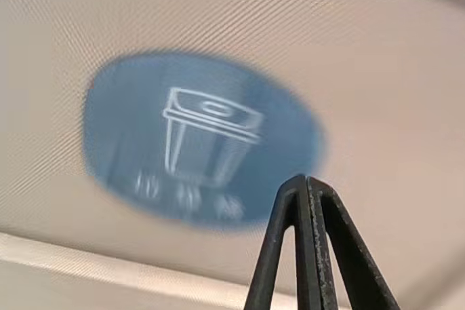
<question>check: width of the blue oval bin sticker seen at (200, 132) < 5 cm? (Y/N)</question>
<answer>N.</answer>
